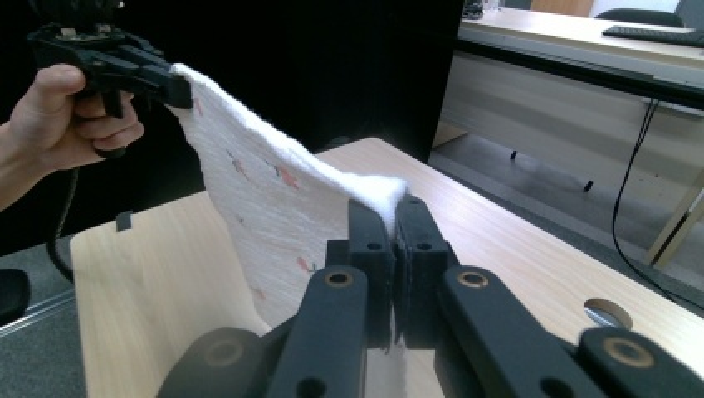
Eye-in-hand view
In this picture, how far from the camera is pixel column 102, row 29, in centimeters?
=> 30.0
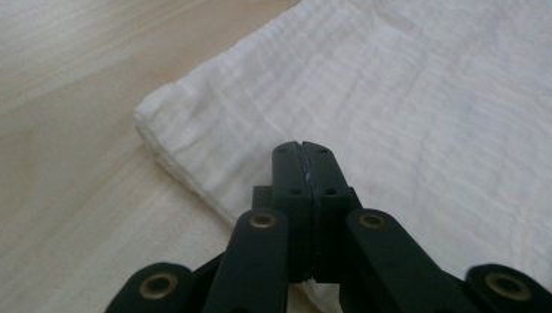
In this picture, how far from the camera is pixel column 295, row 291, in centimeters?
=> 8.4
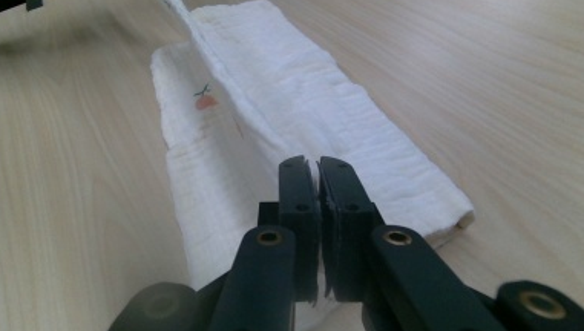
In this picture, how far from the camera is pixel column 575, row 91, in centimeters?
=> 22.4
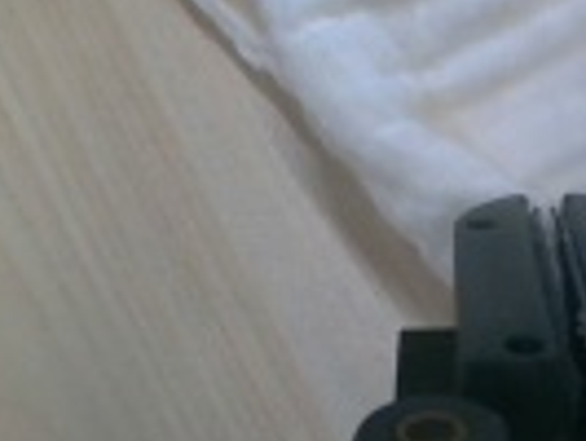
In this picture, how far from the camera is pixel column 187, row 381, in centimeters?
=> 12.7
